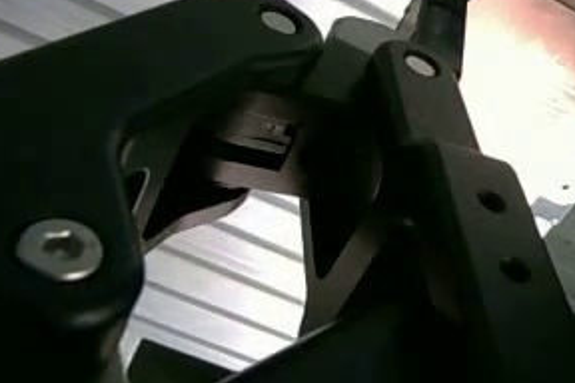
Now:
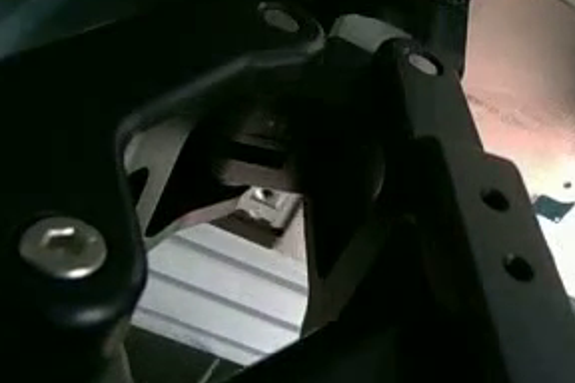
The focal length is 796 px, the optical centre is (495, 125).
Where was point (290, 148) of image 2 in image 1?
on the gripper
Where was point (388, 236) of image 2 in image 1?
on the gripper
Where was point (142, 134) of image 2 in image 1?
on the gripper
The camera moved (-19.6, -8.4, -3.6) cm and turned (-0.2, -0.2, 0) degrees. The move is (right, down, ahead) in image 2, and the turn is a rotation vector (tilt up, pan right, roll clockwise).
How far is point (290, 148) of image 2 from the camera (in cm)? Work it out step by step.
Match in image 1: it moves with the camera, so can't triangulate
Depth ≈ 10.7 cm
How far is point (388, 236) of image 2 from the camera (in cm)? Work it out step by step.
Match in image 1: it moves with the camera, so can't triangulate
Depth ≈ 9.1 cm
